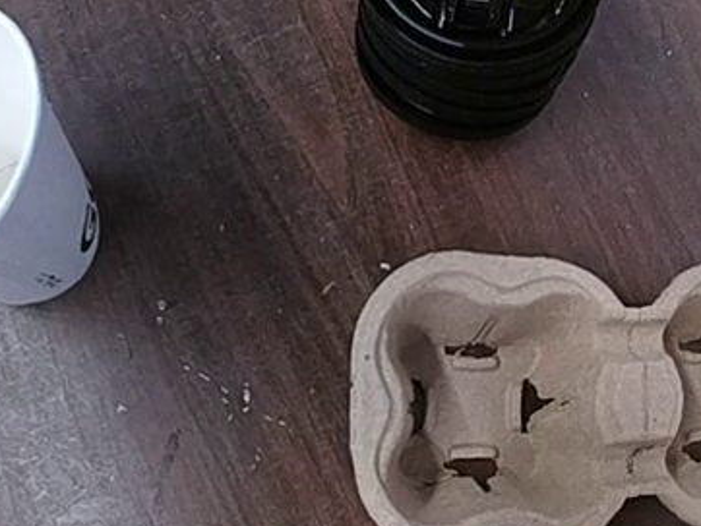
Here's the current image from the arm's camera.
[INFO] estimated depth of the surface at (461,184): 27.5 centimeters
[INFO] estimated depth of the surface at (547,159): 28.1 centimeters
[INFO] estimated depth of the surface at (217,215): 26.2 centimeters
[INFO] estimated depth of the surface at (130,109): 26.8 centimeters
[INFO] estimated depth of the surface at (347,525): 24.2 centimeters
